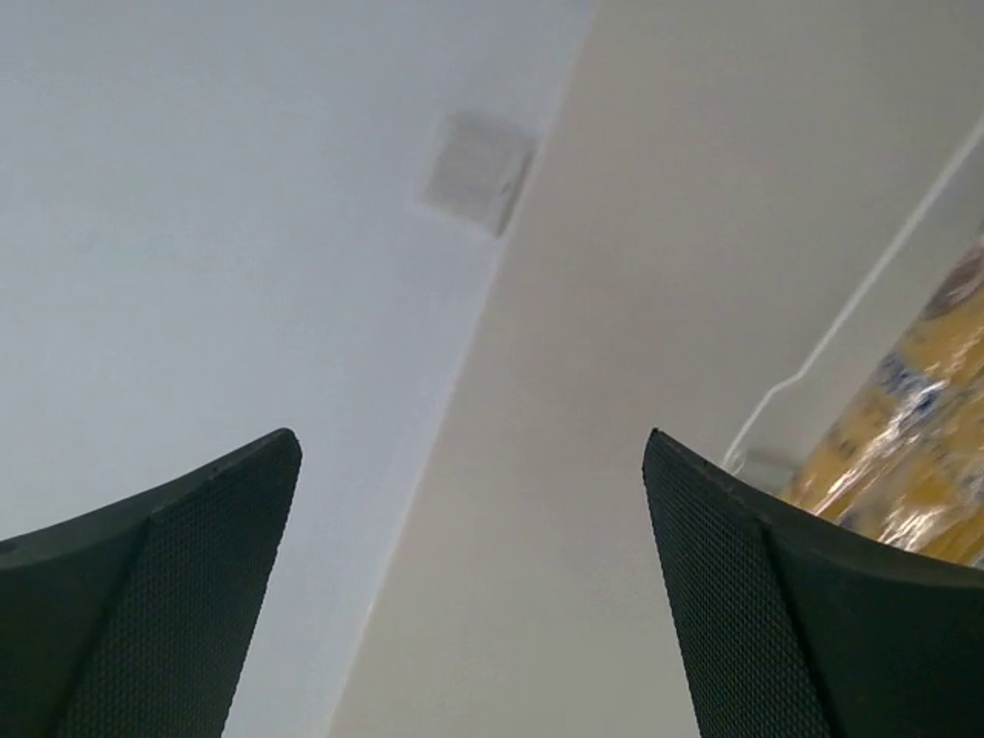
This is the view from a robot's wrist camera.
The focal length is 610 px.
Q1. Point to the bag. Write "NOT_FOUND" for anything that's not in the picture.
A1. (923,446)

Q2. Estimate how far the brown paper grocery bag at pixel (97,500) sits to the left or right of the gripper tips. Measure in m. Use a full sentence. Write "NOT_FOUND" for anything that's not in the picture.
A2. NOT_FOUND

